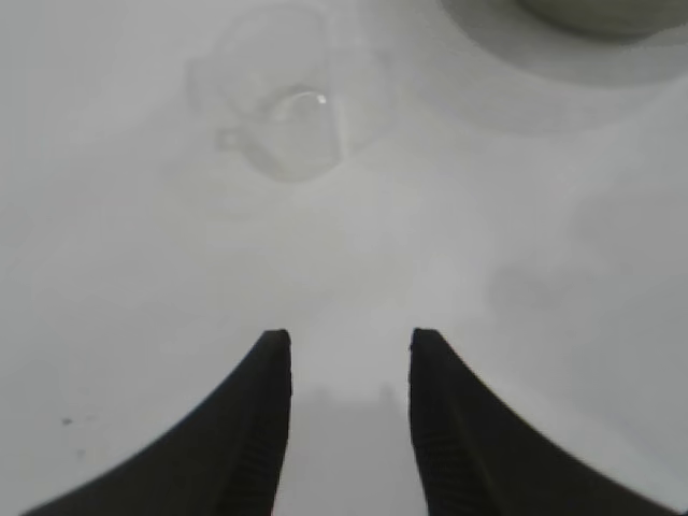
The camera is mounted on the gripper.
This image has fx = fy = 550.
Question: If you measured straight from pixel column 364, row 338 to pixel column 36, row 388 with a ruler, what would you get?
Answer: 19.6 cm.

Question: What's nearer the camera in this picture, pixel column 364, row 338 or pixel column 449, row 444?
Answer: Pixel column 449, row 444.

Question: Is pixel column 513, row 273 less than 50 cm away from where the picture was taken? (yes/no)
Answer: Yes.

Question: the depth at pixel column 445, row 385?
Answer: 9.5 cm.

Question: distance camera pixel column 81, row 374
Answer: 32.4 cm.

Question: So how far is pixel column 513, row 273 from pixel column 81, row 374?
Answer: 25.2 cm.

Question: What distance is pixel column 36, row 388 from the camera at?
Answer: 32.6 cm.

